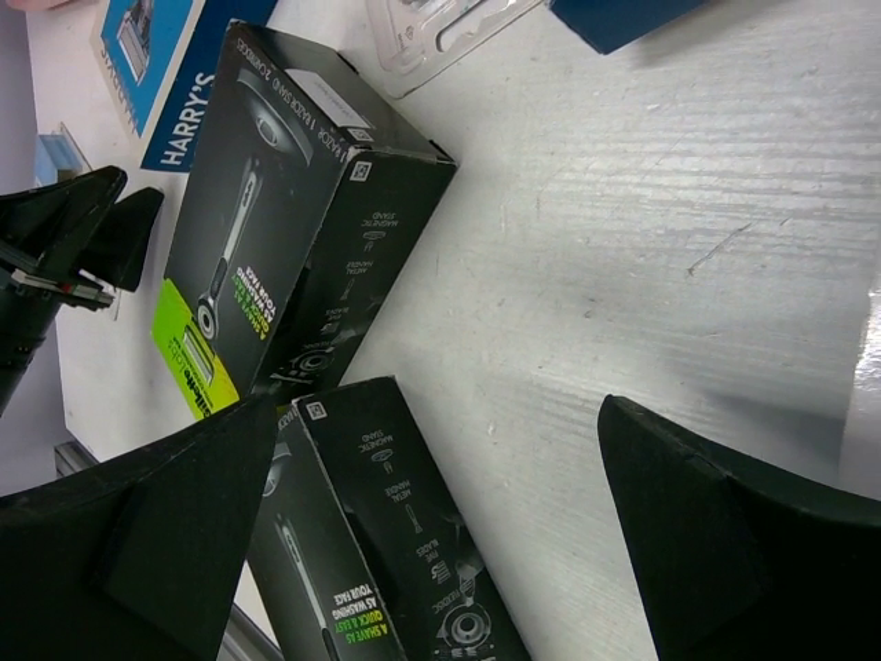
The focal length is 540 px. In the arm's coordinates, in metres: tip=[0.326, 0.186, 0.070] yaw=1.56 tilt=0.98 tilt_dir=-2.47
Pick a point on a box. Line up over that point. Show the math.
Box: at (317, 189)
Going straight down, the gripper lands at: (552, 359)
Error right in the image: about -0.064 m
Error up in the image: about 0.059 m
Image right, in the arm's axes = (cos(yaw), sin(yaw)) = (cos(1.56), sin(1.56)) = (0.011, 1.000)
Image up, in the arm's axes = (-sin(yaw), cos(yaw)) = (-1.000, 0.011)
Move = error right * image right + error up * image up = -0.064 * (0.011, 1.000) + 0.059 * (-1.000, 0.011) = (-0.060, -0.063) m
New position = tip + move = (0.326, 0.186) + (-0.060, -0.063) = (0.266, 0.123) m
Distance to move = sqrt((-0.060)^2 + (-0.063)^2) = 0.087 m
Already lined up (within 0.02 m)? 0.087 >= 0.02, so no
